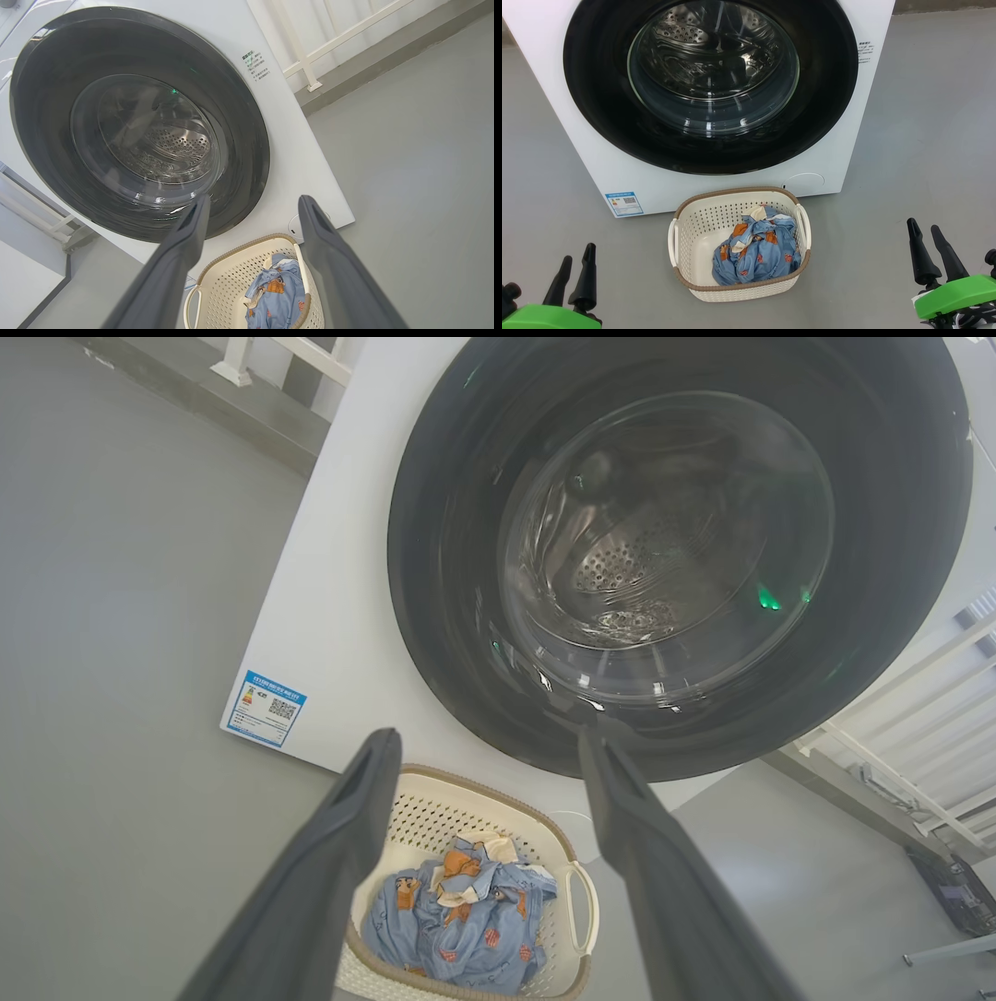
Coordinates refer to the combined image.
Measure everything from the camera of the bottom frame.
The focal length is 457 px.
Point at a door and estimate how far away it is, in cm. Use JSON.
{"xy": [465, 641], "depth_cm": 42.2}
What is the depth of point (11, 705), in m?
0.434
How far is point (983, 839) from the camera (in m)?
1.801
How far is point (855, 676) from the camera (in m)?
0.435
